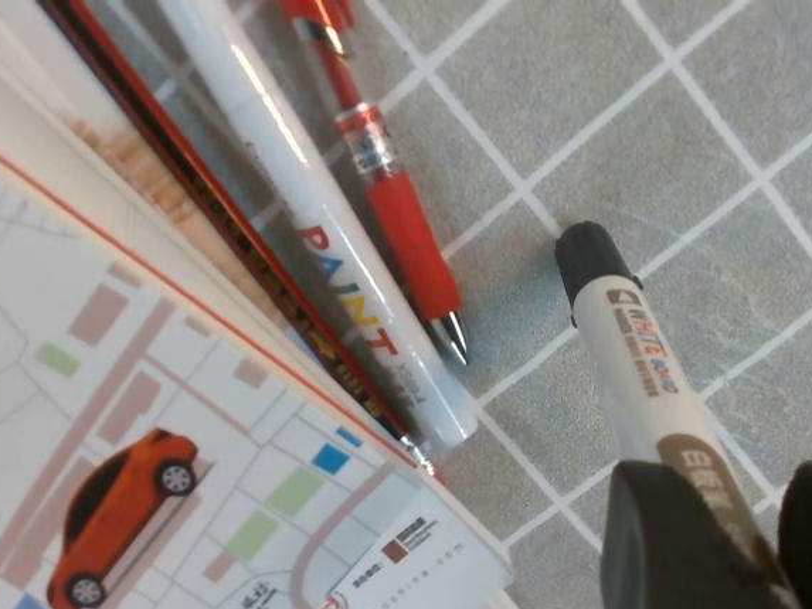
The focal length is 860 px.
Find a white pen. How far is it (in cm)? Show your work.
Pixel: (247, 92)
Endpoints: (298, 228), (346, 199)
Span in the image = √((346 - 298)² + (228 - 199)²) = 56 px
Actual span ≈ 1.4 cm
Distance = focal length × actual span / span in the image = 860 × 1.4 / 56 = 21.5 cm
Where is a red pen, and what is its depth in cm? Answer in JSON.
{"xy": [322, 21], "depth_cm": 20.2}
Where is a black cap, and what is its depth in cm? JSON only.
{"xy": [587, 255], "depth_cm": 19.0}
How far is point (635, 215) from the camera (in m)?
0.22
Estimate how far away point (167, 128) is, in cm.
21.4
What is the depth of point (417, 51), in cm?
21.3
